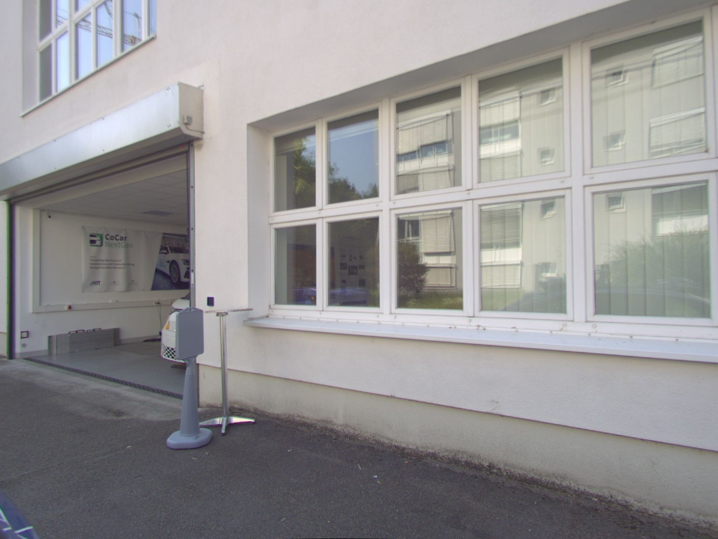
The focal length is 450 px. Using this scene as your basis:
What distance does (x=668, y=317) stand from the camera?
2.98 meters

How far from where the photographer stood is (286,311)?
4929 mm

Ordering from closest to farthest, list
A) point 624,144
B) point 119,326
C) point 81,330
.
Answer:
1. point 624,144
2. point 81,330
3. point 119,326

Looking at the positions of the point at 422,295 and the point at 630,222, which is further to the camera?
the point at 422,295

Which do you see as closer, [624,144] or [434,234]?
[624,144]

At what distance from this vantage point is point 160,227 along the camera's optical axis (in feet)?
38.3

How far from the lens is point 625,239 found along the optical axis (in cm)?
337

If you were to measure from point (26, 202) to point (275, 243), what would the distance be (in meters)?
7.15

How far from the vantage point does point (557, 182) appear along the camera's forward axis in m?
3.34

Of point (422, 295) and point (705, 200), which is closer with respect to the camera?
point (705, 200)

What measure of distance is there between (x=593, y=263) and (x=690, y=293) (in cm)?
69

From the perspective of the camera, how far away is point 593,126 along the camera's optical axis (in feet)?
10.6

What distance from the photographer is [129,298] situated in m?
10.9

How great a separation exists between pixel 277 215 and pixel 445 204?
2.03 metres

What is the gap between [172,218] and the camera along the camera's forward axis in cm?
1066

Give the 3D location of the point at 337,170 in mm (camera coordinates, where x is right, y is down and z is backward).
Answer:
(-315, -1375, -6410)

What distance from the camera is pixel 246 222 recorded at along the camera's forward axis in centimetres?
481

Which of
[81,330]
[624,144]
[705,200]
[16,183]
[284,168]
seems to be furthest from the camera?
[81,330]

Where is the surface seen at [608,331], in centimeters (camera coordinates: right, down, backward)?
(171, 41, -314)

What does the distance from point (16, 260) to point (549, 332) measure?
10.2 m

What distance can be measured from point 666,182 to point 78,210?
407 inches

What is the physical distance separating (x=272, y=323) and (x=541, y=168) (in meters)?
3.10

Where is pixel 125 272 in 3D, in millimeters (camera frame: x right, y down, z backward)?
(-5777, 69, -10865)
